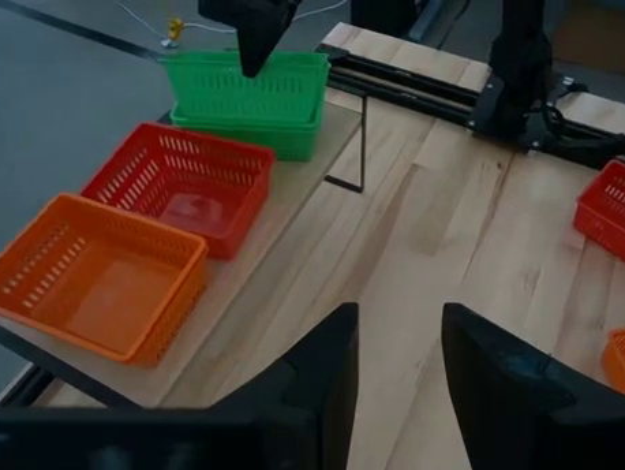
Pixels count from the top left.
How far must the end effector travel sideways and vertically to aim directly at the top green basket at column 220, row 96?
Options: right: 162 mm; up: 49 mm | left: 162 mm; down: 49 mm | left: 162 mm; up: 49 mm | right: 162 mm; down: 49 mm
left: 162 mm; up: 49 mm
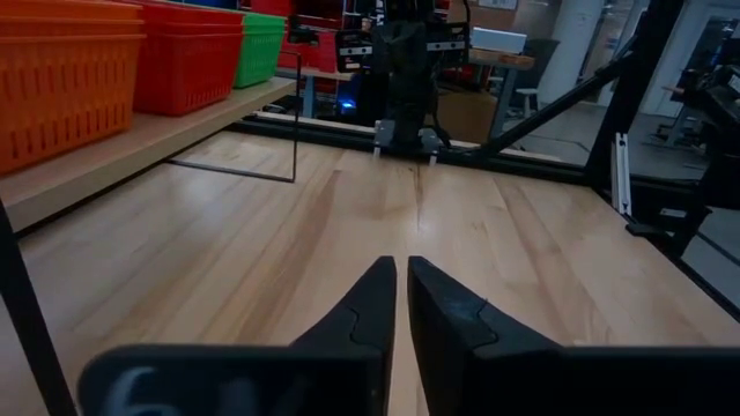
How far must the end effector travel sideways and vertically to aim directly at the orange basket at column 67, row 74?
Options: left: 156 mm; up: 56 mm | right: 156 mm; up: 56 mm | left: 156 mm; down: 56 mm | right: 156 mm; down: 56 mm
left: 156 mm; up: 56 mm
